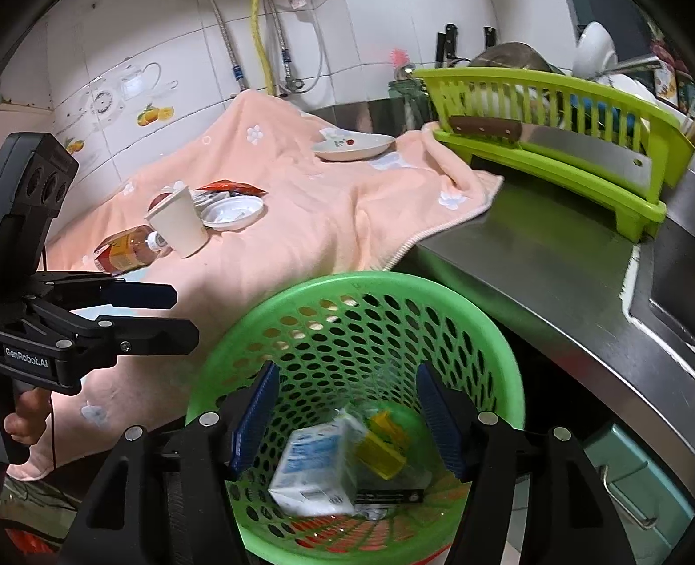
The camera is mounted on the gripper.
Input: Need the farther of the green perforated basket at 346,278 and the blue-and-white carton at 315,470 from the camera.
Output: Looks like the green perforated basket.
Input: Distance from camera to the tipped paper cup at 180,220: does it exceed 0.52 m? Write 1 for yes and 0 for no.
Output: 0
